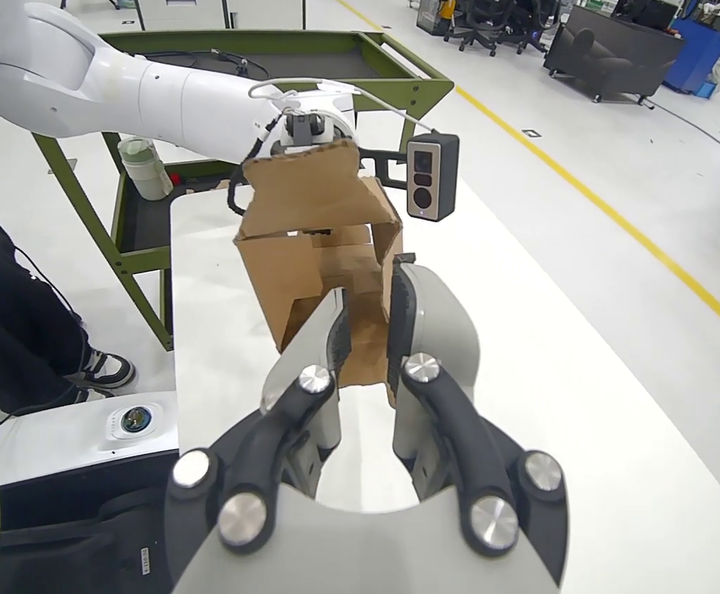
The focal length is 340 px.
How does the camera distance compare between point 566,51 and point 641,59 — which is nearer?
point 641,59

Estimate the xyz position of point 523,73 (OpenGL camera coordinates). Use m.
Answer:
(1.779, 2.473, -3.480)

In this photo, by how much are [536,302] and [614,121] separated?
3.530 meters

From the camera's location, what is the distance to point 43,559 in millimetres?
504

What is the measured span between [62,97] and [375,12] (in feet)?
17.821

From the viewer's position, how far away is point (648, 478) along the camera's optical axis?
37.3cm

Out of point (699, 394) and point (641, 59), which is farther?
point (641, 59)

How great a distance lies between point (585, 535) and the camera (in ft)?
1.108

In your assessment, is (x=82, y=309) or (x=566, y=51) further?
(x=566, y=51)

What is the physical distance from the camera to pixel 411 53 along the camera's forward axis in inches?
30.55

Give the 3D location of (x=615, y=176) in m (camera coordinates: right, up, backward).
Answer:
(1.775, 0.837, -2.175)

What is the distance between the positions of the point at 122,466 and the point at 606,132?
369.8 cm

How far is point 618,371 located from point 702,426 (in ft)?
3.730

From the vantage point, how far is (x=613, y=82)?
3.027 m

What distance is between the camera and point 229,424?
397mm

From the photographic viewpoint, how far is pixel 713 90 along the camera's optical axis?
3740 millimetres

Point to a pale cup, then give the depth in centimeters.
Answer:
[143, 171], 81.6 centimeters

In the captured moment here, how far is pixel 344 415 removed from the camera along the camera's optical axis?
0.408 metres

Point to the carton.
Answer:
(317,242)
